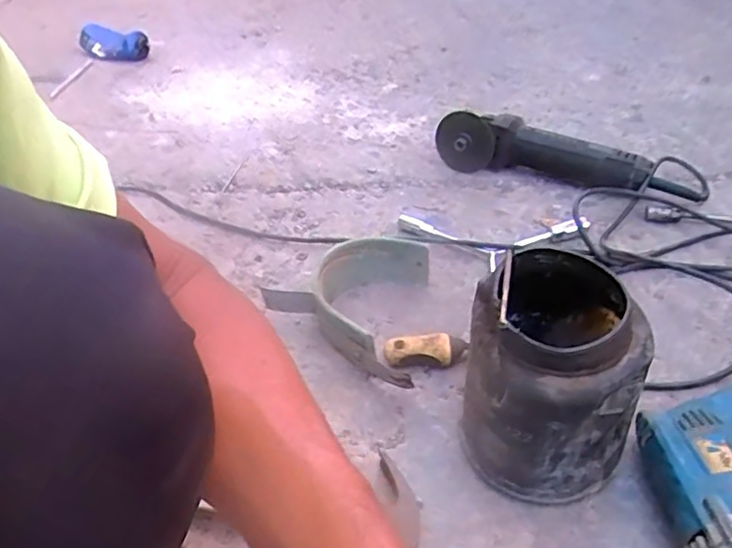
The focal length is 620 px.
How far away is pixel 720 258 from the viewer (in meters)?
0.753

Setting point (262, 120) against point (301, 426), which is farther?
point (262, 120)

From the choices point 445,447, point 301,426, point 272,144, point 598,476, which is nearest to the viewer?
point 301,426

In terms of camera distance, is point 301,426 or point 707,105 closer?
point 301,426

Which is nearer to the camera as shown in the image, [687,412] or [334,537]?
[334,537]

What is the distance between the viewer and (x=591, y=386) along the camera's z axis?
42.3 cm

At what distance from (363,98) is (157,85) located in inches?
18.29

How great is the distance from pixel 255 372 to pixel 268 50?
48.37 inches

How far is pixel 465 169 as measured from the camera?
0.967 meters

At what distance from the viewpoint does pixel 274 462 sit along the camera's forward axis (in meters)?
0.290

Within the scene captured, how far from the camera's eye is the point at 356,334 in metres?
0.610

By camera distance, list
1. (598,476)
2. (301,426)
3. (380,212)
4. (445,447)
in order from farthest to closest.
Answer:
(380,212), (445,447), (598,476), (301,426)

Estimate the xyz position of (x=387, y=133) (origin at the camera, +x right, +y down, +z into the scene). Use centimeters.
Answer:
(3.6, -24.1, 107.0)

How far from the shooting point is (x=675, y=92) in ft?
3.745

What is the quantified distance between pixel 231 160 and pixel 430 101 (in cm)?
37.9

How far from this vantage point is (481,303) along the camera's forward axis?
513mm

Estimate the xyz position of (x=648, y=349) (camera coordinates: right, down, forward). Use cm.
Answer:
(20.1, 5.4, 44.4)

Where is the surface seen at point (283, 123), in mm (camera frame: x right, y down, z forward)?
(-148, -272, 1127)

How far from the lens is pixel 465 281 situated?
0.754 metres

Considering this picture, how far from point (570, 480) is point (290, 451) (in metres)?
0.300

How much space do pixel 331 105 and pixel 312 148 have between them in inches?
5.77

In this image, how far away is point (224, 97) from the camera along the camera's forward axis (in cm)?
122.1

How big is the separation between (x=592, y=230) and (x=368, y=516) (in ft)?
2.096
